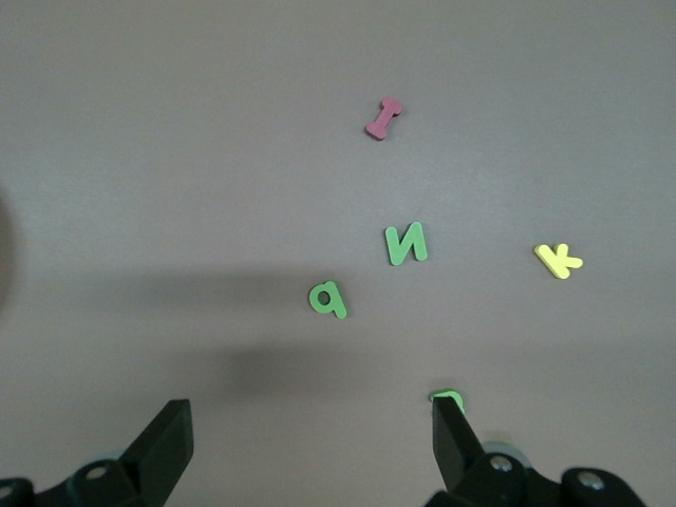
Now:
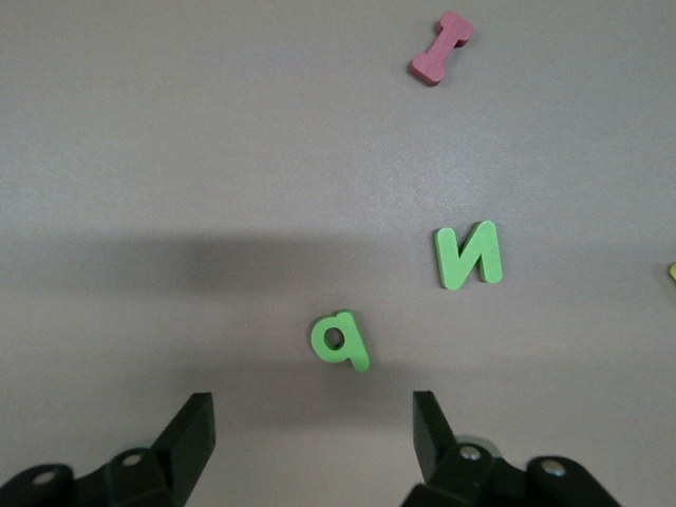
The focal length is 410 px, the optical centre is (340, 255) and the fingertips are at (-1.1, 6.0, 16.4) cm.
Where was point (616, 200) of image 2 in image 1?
[498, 206]
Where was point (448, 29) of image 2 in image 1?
[387, 106]
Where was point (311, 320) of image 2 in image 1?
[309, 288]
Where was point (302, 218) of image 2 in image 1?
[302, 223]
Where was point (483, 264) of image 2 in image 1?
[414, 249]
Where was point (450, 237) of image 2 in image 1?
[393, 232]
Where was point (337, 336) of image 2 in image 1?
[326, 296]
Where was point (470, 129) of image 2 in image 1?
[404, 166]
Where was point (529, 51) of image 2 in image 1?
[439, 117]
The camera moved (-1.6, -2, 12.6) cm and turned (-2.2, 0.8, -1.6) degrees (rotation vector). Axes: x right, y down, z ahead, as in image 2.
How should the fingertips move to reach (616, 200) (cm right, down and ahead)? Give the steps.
Same point in image 1: (498, 206)
Lens distortion: small
Corrected for the turn = (498, 206) rotated by (2.2, -0.8, 1.6) degrees = (494, 195)
Shift in x = 494 − 616 = -122 px
Pixels from centre = 494 − 340 = 154 px
Depth = (focal length × move right − pixels from centre × move ahead) ÷ shift = (410 × (-1.6) − 154 × 12.6) ÷ (-122) = (-656 − 1940.4) ÷ (-122) = -2596.4 ÷ (-122) = 21.3 cm
Right of the camera ≈ 14.5 cm
Down from the camera ≈ -2.9 cm
From the fingertips = (right, down, depth) − fingertips = (14.5, -2.9, 21.3) − (-1.1, 6.0, 16.4) = (15.6, -8.9, 4.9) cm
Between the fingers? no
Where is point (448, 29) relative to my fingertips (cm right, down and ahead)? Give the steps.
Same point in image 1: (387, 106)
Lens distortion: small
Corrected for the turn = (387, 106) rotated by (2.2, -0.8, 1.6) degrees = (386, 89)
Shift in x = 386 − 448 = -62 px
Pixels from centre = 386 − 340 = 46 px
Depth = (focal length × move right − pixels from centre × move ahead) ÷ shift = (410 × (-1.6) − 46 × 12.6) ÷ (-62) = (-656 − 579.6) ÷ (-62) = -1235.6 ÷ (-62) = 19.9 cm
Right of the camera ≈ 5.3 cm
Down from the camera ≈ -11.1 cm
From the fingertips = (right, down, depth) − fingertips = (5.3, -11.1, 19.9) − (-1.1, 6.0, 16.4) = (6.4, -17.1, 3.5) cm
Between the fingers? no
